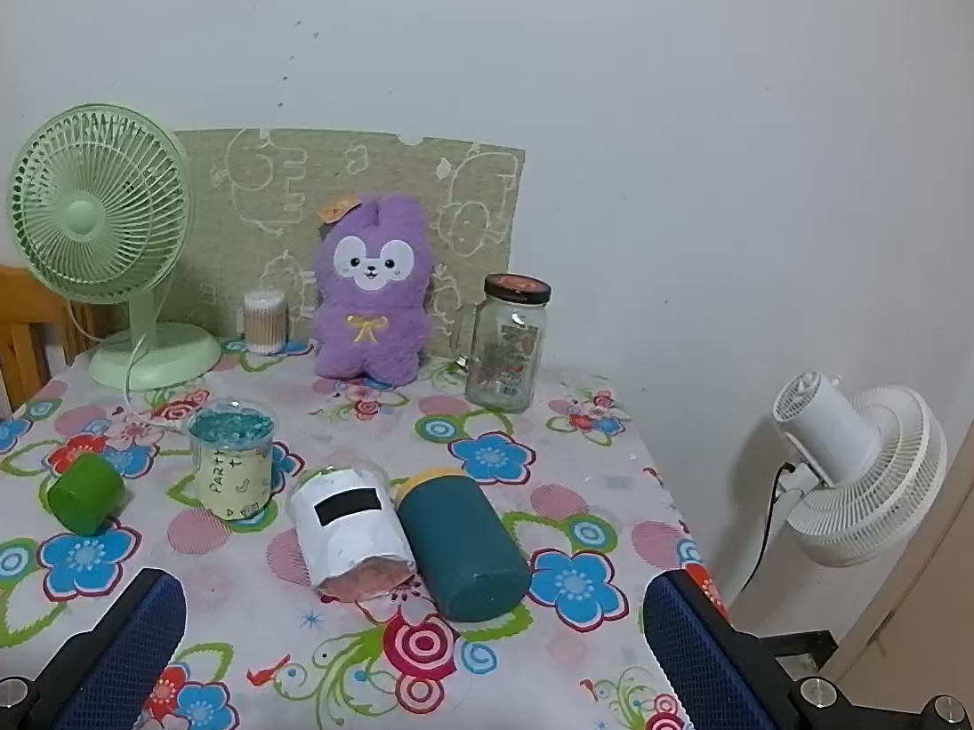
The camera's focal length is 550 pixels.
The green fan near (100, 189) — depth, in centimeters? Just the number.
43.2
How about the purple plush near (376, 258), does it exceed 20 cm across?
No
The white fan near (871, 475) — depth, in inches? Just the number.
21.4
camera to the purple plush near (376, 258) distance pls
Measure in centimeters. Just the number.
60.5
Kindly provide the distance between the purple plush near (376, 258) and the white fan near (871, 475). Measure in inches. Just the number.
27.8
